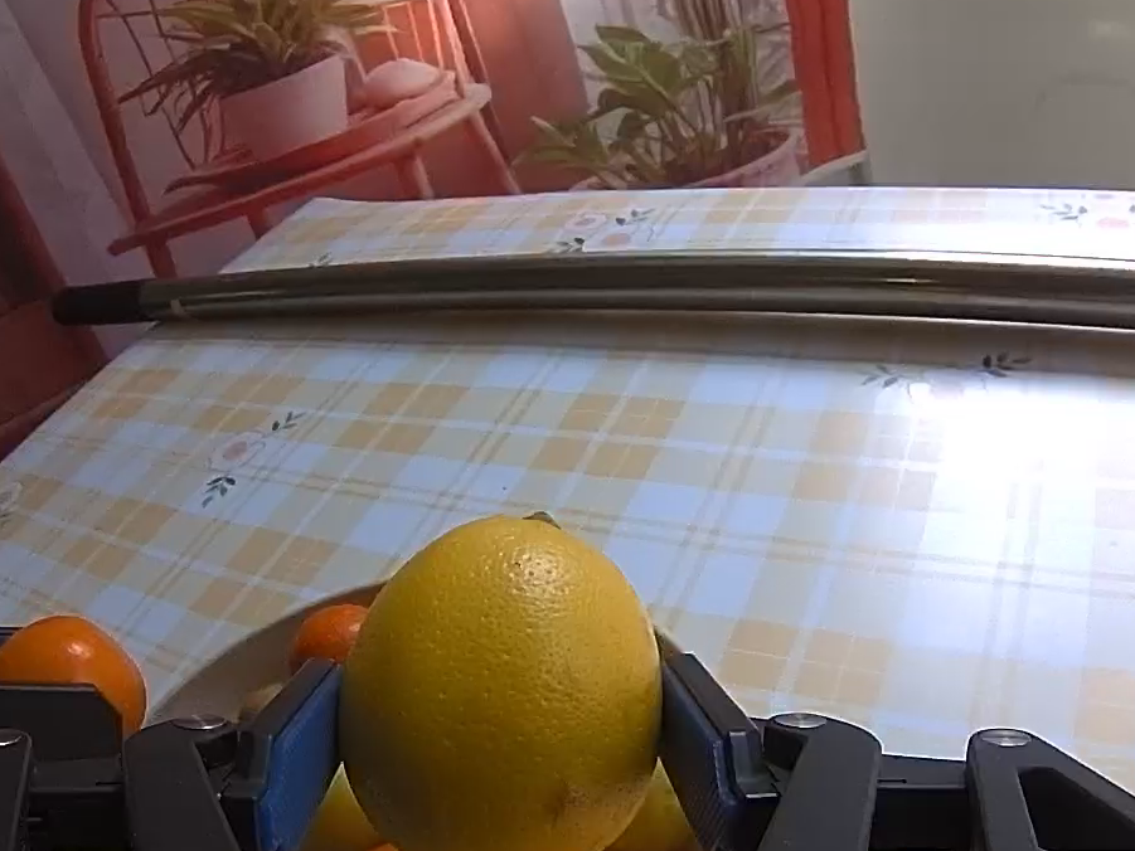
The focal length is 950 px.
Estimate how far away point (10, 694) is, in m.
0.16
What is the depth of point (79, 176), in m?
0.94
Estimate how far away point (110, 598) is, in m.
0.39
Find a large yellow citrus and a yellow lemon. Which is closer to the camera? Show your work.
Large yellow citrus: at (498, 677), depth: about 12.2 cm
Yellow lemon: at (338, 836), depth: about 21.9 cm
Compare the depths: 12.2 < 21.9
Closer: large yellow citrus
